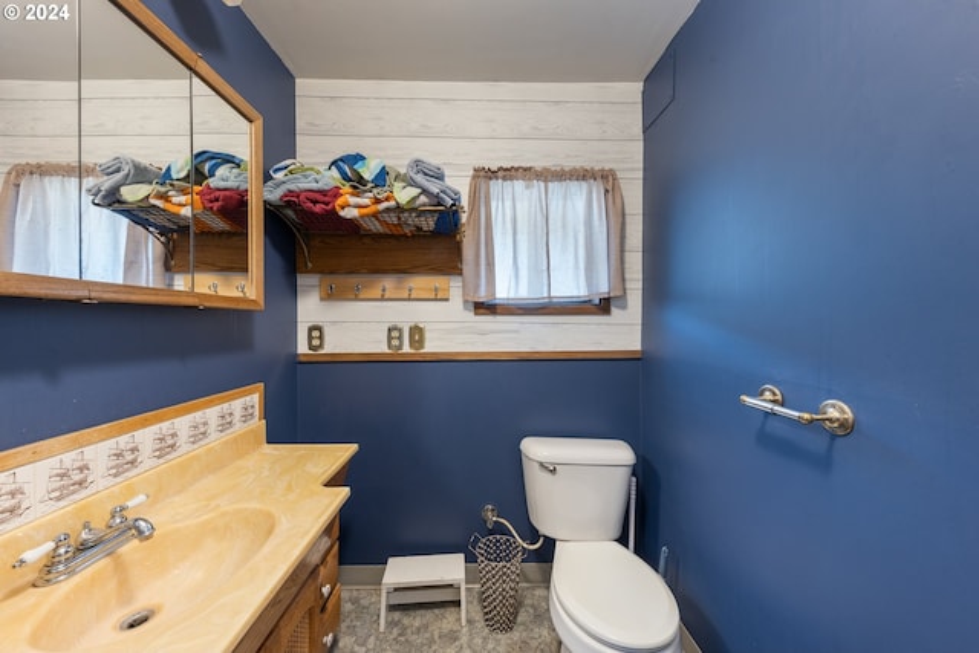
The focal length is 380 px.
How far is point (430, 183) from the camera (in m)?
1.461
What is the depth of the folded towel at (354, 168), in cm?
147.0
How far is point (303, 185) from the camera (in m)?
1.416
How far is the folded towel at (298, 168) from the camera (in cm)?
145.4
